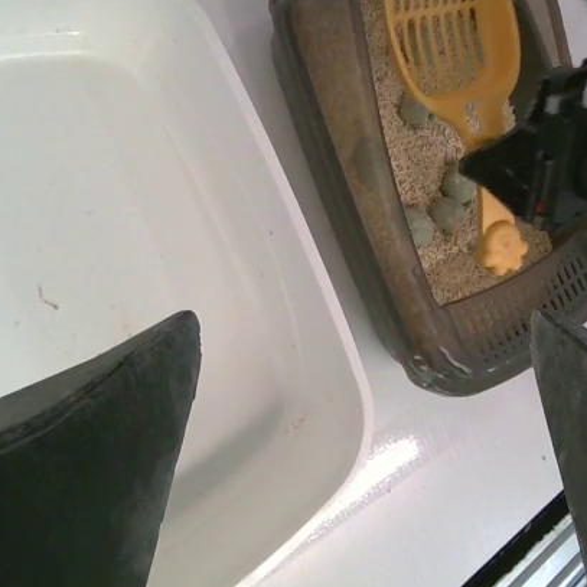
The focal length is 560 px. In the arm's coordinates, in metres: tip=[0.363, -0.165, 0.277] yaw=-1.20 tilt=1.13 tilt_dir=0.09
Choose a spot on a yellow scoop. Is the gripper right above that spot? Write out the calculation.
Yellow scoop: at (452, 25)
Where the gripper would land: (167, 342)
Error right in the image ≈ 0.174 m
Error up in the image ≈ 0.236 m
Image right, in the arm's axes = (cos(yaw), sin(yaw)) = (cos(-1.20), sin(-1.20)) = (0.362, -0.932)
Image up, in the arm's axes = (-sin(yaw), cos(yaw)) = (0.932, 0.362)
Move = error right * image right + error up * image up = 0.174 * (0.362, -0.932) + 0.236 * (0.932, 0.362) = (0.283, -0.077) m
Target = tip + move = (0.363, -0.165) + (0.283, -0.077) = (0.646, -0.242) m
Distance to move = sqrt(0.283^2 + (-0.077)^2) = 0.293 m
Lined up (within 0.02 m)? 0.293 >= 0.02, so no
